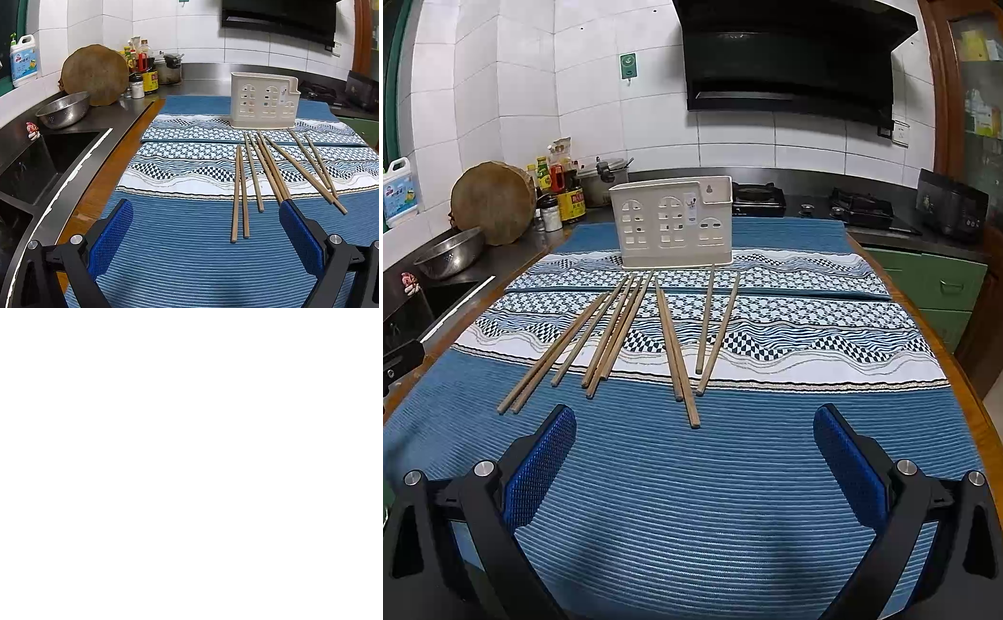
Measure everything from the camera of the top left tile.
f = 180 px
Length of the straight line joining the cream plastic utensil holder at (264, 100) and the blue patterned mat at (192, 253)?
about 0.387 m

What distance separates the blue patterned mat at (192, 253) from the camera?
about 0.201 m

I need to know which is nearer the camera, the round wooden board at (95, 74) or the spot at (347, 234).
the spot at (347, 234)

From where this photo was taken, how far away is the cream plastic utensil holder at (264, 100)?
about 0.419 m

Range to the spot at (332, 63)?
about 1.002 m

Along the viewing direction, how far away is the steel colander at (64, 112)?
about 0.564 m

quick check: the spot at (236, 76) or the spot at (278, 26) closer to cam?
the spot at (236, 76)

